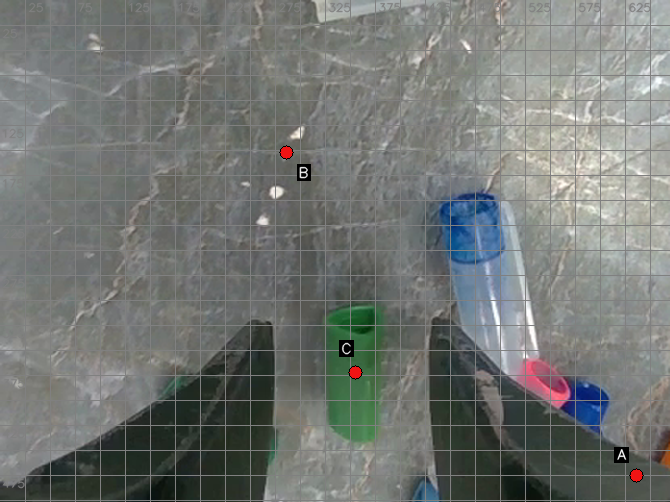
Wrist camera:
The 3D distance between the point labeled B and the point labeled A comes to 93 mm.
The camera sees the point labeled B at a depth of 141 mm.
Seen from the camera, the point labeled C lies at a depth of 154 mm.
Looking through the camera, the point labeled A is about 70 mm away.
